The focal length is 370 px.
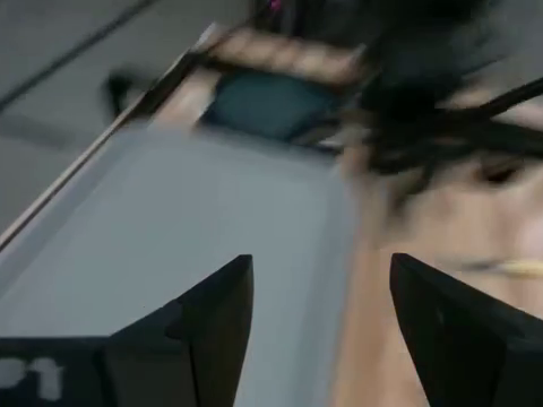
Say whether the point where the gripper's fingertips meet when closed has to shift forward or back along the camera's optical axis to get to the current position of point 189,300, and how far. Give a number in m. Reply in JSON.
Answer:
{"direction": "back", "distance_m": 0.033}

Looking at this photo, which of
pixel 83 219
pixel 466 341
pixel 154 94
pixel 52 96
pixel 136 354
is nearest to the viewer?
pixel 136 354

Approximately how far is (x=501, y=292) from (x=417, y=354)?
0.433 m

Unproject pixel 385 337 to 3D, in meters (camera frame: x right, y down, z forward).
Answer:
(0.123, 0.145, 0.386)

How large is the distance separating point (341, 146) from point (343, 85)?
0.593 ft

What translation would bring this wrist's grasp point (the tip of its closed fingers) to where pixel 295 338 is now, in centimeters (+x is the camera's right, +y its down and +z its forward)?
(0.9, 12.0, 26.9)

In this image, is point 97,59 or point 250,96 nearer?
point 250,96

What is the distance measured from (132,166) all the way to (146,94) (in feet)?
0.556

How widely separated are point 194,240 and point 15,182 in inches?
64.11

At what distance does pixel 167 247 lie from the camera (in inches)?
17.47

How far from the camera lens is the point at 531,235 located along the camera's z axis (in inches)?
19.62

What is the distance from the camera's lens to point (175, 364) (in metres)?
0.051

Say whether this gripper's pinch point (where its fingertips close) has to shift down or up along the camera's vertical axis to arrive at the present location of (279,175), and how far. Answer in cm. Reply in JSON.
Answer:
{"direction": "up", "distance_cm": 6.1}

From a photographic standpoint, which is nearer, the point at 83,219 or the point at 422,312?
the point at 422,312

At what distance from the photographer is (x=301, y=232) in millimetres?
472

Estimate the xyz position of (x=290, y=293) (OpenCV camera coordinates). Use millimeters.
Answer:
(22, 102, 413)

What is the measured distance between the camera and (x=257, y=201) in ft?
1.648

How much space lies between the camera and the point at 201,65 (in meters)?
0.718

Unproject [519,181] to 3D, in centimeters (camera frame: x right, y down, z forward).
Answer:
(41.1, -3.7, 58.0)

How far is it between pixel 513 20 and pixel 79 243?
3.944 meters

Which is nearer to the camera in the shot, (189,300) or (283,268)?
(189,300)

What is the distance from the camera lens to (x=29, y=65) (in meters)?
2.340

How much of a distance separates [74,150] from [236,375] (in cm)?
204.5

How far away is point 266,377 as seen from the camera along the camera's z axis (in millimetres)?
351

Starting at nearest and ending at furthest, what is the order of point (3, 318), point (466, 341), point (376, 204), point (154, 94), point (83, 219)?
point (466, 341) → point (3, 318) → point (83, 219) → point (376, 204) → point (154, 94)

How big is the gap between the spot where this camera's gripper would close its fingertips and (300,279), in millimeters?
324

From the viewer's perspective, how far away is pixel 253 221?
480mm
